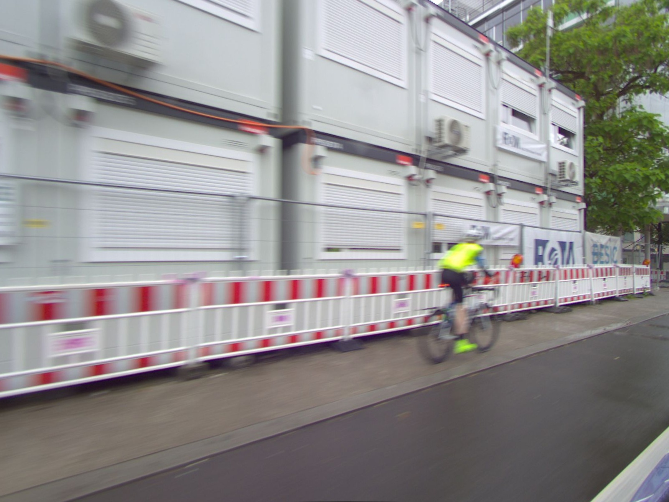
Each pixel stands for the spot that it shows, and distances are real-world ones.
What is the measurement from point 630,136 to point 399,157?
12.3 metres

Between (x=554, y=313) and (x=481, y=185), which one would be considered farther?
(x=554, y=313)

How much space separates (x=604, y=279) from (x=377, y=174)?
29.8ft

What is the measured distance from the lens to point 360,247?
21.2 feet

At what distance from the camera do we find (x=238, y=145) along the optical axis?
16.9 feet

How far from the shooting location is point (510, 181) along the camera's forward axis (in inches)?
355

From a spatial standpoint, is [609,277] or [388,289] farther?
[609,277]

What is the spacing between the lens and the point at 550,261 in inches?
396

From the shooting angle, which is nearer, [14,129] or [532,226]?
[14,129]

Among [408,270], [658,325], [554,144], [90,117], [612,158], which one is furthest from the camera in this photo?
[612,158]

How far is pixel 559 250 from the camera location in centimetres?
1039

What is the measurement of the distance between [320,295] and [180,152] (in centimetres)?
242

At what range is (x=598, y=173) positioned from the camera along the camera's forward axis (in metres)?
13.5

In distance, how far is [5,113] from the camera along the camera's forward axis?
12.4ft

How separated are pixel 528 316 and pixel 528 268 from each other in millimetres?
1025

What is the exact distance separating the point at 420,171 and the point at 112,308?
511cm

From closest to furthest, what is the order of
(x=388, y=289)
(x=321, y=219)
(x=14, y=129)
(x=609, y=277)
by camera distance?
(x=14, y=129) < (x=321, y=219) < (x=388, y=289) < (x=609, y=277)

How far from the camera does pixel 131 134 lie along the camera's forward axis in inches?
174

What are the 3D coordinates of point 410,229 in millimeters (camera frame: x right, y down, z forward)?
(1310, -364, 7078)

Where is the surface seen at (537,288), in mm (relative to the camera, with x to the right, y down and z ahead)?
(4649, 822, 9326)

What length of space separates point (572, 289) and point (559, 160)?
319cm

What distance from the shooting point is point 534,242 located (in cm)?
962

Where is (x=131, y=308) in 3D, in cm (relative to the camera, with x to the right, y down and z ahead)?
(-201, 55, 419)
